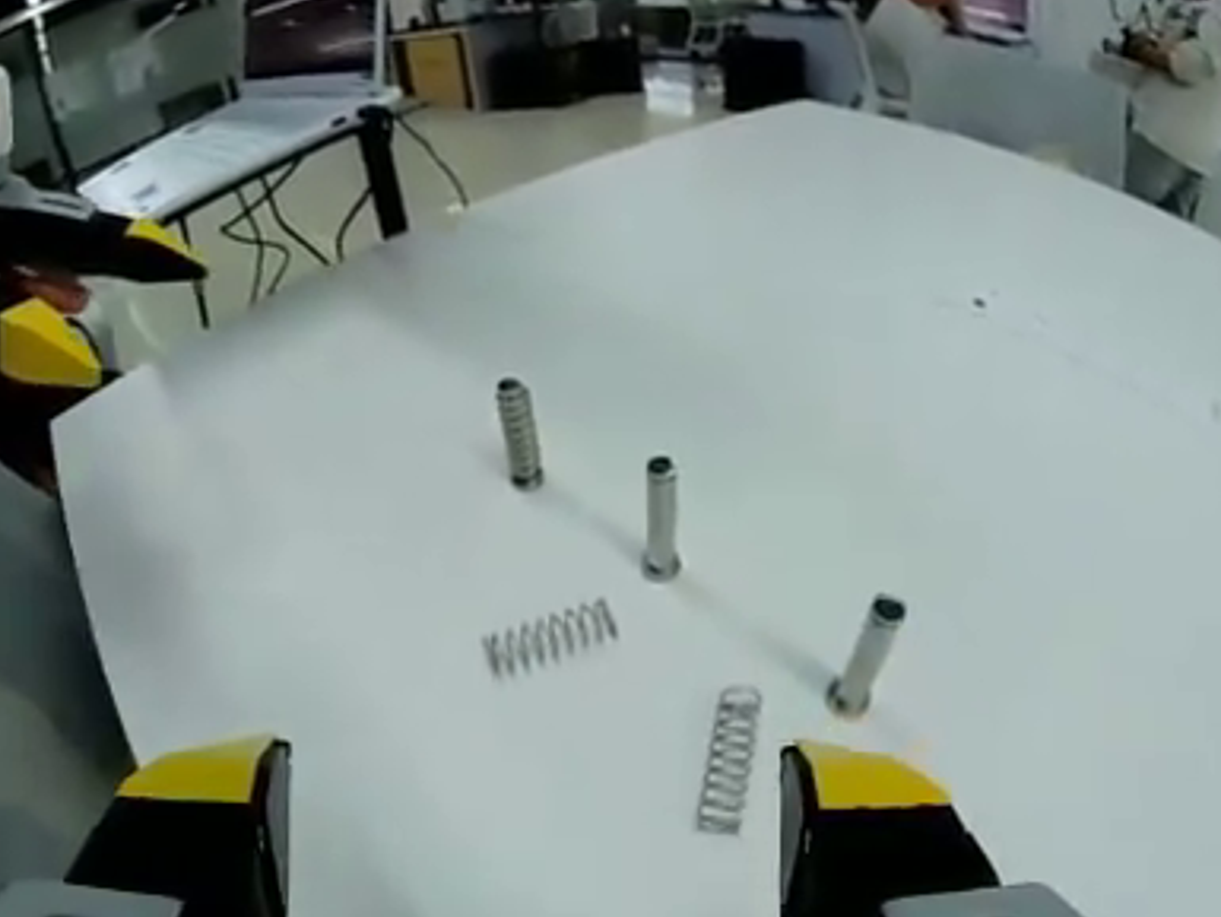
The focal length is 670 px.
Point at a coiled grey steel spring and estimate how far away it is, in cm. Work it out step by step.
Pixel: (575, 629)
Opposite edges: (490, 659), (613, 618)
Span in the image = √((613 - 490)² + (659 - 618)²) = 130 px
Real span ≈ 5.2 cm
Distance from the camera = focal length × real span / span in the image = 670 × 5.2 / 130 = 26.8 cm
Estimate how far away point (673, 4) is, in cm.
456.1
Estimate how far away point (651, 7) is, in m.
4.501
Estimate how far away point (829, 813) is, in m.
0.077
